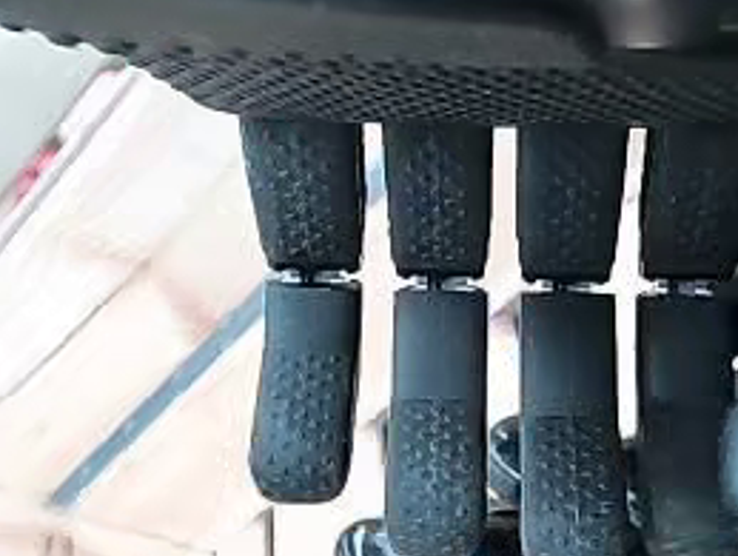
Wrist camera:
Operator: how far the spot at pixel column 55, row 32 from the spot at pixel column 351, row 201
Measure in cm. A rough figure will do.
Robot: 6 cm
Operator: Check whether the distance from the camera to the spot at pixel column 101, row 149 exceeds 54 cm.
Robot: No
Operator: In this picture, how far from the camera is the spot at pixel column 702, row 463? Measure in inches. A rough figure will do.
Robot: 5 in
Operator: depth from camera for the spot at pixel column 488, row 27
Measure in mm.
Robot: 65 mm
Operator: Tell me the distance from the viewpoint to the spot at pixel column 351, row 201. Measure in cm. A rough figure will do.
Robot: 13 cm
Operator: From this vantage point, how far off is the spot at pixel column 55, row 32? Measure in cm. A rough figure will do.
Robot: 7 cm
